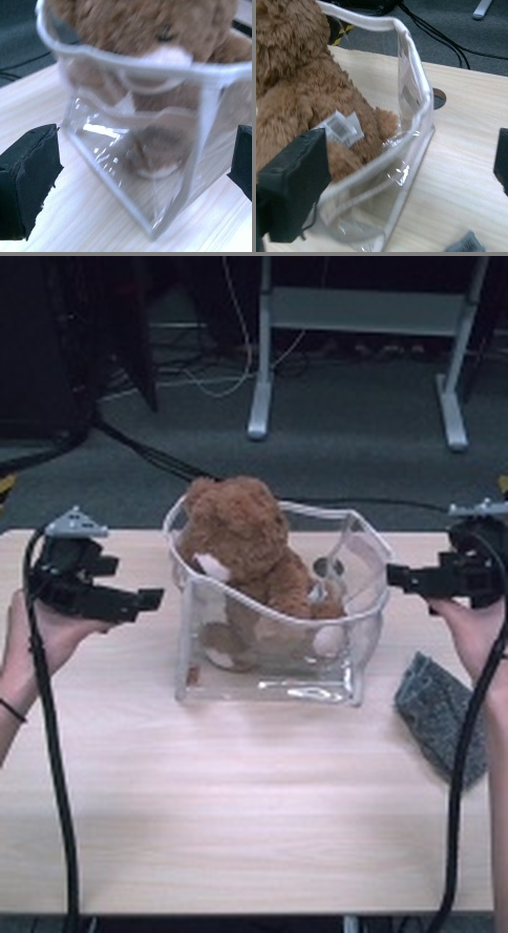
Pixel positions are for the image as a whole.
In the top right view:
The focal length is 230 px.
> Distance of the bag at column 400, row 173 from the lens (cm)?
About 32.2 centimetres
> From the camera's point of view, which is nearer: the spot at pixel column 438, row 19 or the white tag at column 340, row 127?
The white tag at column 340, row 127
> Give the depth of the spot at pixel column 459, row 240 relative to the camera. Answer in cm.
About 26.2 centimetres
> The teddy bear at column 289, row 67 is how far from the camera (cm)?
About 23.8 centimetres
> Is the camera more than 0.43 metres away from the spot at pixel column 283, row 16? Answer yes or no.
No
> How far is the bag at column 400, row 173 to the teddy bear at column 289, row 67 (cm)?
About 19.5 centimetres
